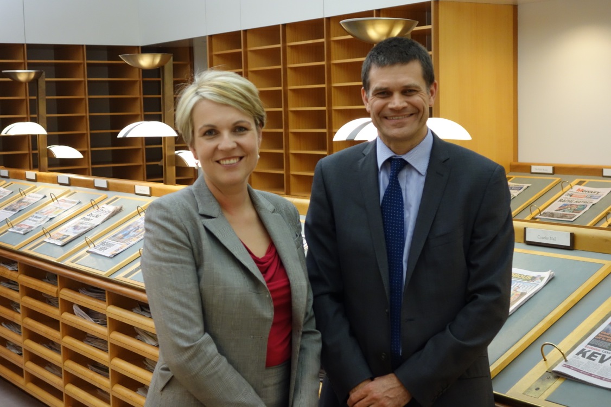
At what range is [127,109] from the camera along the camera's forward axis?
34.9 ft

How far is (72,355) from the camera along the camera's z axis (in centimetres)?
364

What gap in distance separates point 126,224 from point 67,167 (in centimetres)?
677

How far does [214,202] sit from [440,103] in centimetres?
521

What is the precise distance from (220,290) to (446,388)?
59 cm

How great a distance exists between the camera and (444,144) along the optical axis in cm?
165

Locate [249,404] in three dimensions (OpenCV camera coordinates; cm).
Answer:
(-13, 47, 155)

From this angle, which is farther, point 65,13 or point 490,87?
point 65,13

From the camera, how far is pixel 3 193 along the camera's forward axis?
5066mm

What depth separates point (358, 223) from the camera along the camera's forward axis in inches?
64.9

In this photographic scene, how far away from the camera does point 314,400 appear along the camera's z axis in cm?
167

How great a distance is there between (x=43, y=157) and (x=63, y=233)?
2475mm

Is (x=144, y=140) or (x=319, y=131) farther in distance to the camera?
(x=144, y=140)

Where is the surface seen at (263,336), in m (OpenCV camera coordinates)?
(-0.10, 0.31, 1.56)

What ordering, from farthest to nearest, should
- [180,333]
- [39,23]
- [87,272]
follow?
[39,23], [87,272], [180,333]

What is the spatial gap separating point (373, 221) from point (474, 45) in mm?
5620

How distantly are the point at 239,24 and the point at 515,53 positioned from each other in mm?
3507

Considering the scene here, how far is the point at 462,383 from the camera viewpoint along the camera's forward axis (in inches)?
63.8

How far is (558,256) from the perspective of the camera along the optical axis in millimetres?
2309

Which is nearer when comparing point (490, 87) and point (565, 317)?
point (565, 317)

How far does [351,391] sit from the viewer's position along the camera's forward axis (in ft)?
5.39

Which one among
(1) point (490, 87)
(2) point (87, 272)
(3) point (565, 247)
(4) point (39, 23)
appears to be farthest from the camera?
(4) point (39, 23)

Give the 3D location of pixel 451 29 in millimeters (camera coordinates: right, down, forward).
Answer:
(1431, -1704, 6477)
